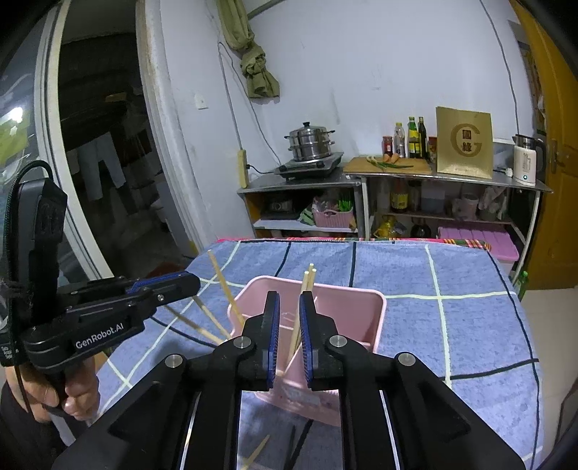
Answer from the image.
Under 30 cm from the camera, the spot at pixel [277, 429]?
yes
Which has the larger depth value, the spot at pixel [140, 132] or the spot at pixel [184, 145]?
the spot at pixel [140, 132]
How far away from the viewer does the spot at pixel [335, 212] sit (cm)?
115.5 cm
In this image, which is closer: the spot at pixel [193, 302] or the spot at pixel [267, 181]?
the spot at pixel [193, 302]
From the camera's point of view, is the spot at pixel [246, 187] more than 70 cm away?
yes
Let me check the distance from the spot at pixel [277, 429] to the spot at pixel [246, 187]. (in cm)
129.1 cm
